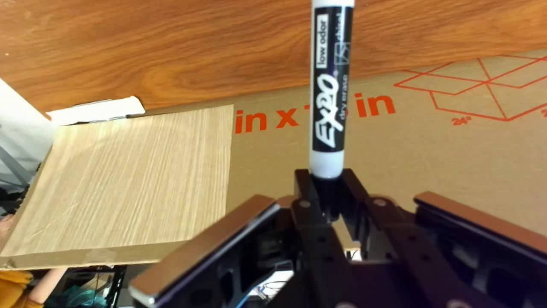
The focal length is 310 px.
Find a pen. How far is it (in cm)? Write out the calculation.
Location: (331, 158)
Endpoints: (310, 88), (347, 89)
Apparent size = sqrt((347 - 310)^2 + (89 - 88)^2) = 37 px
Physical size: about 1.6 cm
Distance = focal length * physical size / apparent size = 310 * 1.6 / 37 = 13.4 cm
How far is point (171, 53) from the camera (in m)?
0.30
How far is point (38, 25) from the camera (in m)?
0.28
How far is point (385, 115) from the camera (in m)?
0.29
